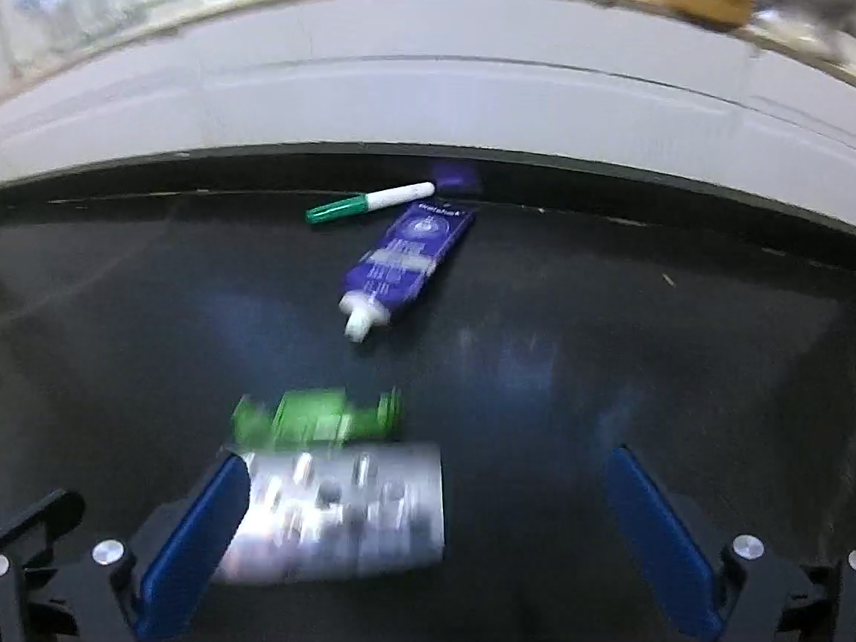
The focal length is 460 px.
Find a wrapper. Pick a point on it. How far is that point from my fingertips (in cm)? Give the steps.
Where the fingertips would meet: at (434, 457), depth ≈ 12.9 cm
Wrapper: at (317, 417), depth ≈ 19.9 cm
Ahead = object depth - fingertip depth = 19.9 - 12.9 = 7.0 cm
Right of the fingertips ≈ -5.2 cm
Down from the fingertips ≈ 0.3 cm
Straight-line distance = √(ahead² + right² + down²) = √(7.0² + (-5.2)² + 0.3²) = 8.7 cm
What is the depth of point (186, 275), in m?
0.32
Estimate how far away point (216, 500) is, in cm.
8.9
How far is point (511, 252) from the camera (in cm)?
31.1
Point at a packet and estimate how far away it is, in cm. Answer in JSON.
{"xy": [340, 511], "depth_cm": 19.4}
